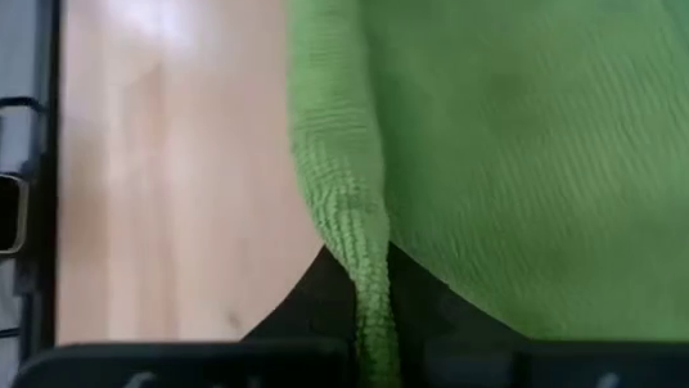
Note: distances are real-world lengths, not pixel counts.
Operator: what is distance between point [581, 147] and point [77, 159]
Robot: 243 millimeters.
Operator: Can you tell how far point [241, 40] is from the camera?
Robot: 178 millimeters.
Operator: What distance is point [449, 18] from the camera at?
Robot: 129 millimeters.
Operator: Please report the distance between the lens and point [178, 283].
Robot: 178 millimeters.
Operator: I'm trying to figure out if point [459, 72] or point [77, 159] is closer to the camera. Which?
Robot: Point [459, 72].
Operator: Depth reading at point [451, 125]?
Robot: 123 millimeters.
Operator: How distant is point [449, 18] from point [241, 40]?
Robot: 92 millimeters.
